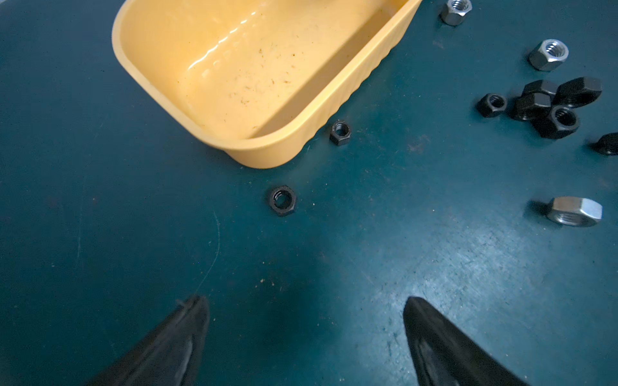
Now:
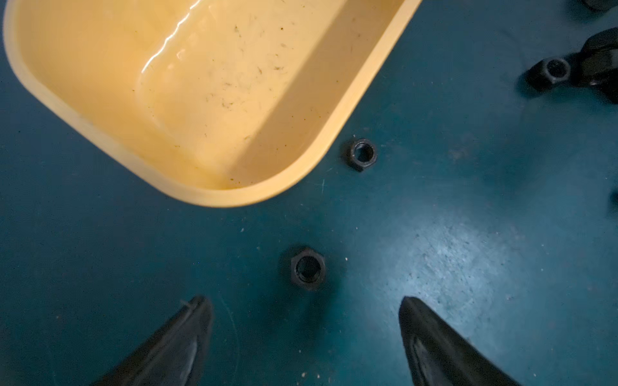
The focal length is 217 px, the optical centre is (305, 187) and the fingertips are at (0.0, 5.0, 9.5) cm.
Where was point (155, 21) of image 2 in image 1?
[202, 38]
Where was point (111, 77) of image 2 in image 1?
[166, 67]
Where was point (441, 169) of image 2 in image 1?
[399, 156]
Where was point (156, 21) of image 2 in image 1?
[202, 38]
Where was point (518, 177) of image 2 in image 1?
[457, 174]
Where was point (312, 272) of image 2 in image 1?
[285, 201]
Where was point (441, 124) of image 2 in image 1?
[405, 124]
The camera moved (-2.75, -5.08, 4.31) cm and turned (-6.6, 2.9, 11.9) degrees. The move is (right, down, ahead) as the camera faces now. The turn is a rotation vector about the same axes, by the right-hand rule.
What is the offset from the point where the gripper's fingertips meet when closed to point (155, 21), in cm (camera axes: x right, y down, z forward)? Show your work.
Match in image 1: (202, 38)
Lens distortion: small, but non-square pixels can throw off triangulation
Estimated depth ~ 15.3 cm
Right of the camera ~ -10.6 cm
Down from the camera ~ -11.0 cm
From the fingertips = (right, down, depth) - fingertips = (-10.6, -11.0, 15.3) - (0.0, 5.0, 9.5) = (-10.6, -16.0, 5.8) cm
Is that point where the fingertips would close? no
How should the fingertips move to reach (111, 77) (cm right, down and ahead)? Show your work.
Match in image 1: (166, 67)
Lens distortion: small, but non-square pixels can throw off triangulation
Estimated depth ~ 14.2 cm
Right of the camera ~ -12.8 cm
Down from the camera ~ -6.8 cm
From the fingertips = (right, down, depth) - fingertips = (-12.8, -6.8, 14.2) - (0.0, 5.0, 9.5) = (-12.8, -11.8, 4.7) cm
Is that point where the fingertips would close? no
